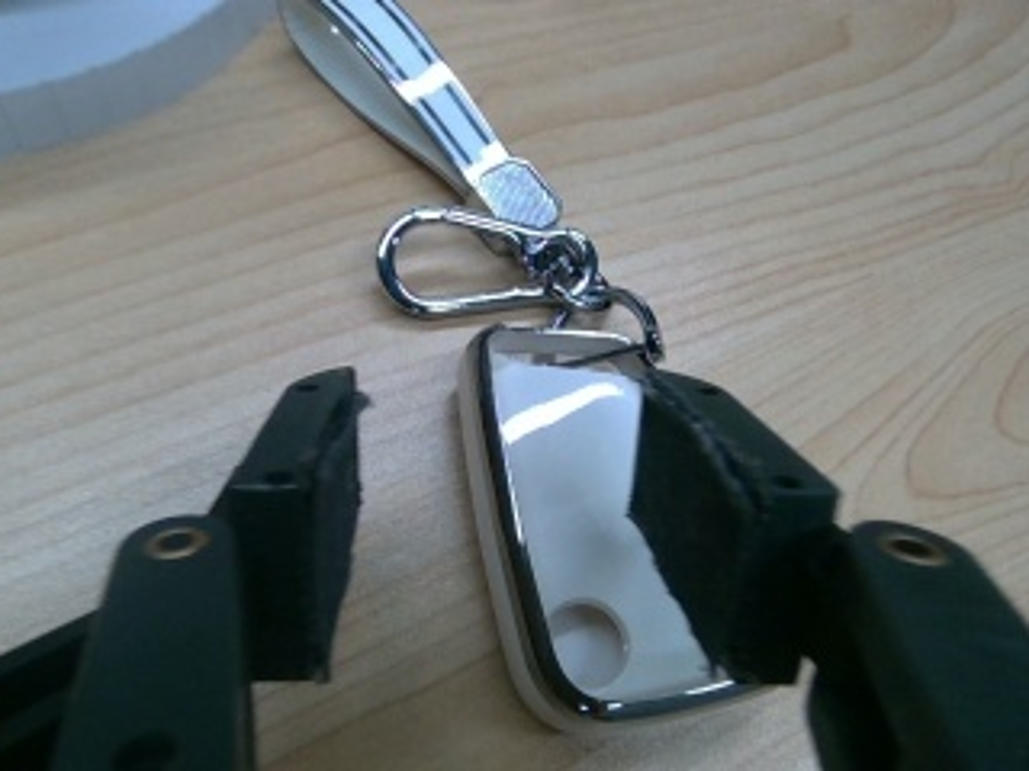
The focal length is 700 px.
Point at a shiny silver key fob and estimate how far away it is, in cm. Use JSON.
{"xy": [609, 666], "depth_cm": 10.0}
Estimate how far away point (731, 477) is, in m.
0.075
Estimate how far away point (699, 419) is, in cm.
8.4
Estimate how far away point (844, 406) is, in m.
0.147
